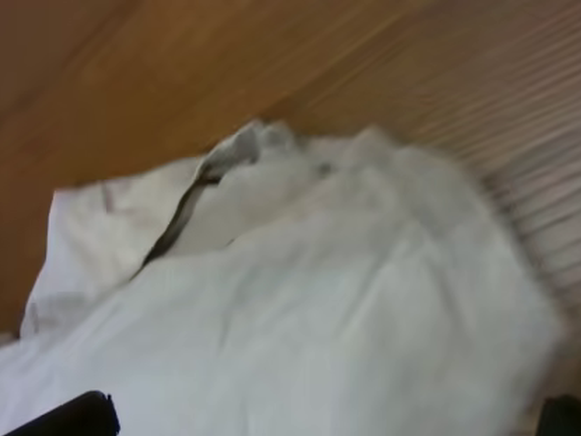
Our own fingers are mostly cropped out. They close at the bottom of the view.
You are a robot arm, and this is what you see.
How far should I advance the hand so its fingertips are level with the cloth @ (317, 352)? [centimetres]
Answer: 9.4
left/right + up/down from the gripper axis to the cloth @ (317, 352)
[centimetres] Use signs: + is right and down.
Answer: -0.5, 5.5
